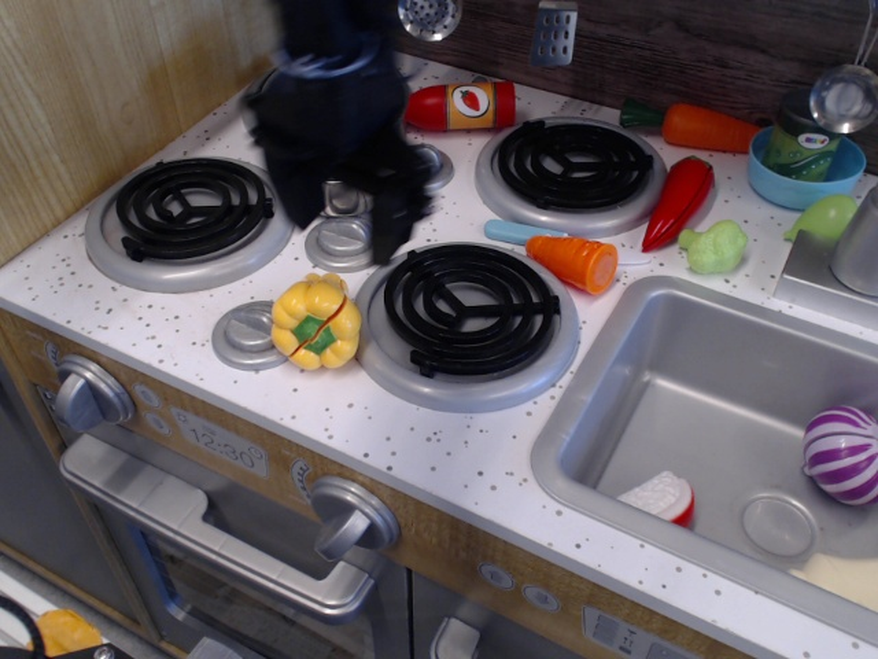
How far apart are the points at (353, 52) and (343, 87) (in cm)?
1.4
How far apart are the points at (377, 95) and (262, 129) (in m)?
0.067
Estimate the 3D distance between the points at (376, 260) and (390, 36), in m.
0.106
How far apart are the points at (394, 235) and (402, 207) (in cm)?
1.5
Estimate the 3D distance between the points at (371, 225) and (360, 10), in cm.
9.9
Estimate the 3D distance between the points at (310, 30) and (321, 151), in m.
0.058
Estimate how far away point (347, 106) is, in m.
0.351
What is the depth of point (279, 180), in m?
0.403
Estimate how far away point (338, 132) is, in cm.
36.2
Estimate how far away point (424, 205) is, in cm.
37.6
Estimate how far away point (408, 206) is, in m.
0.382
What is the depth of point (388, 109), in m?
0.385
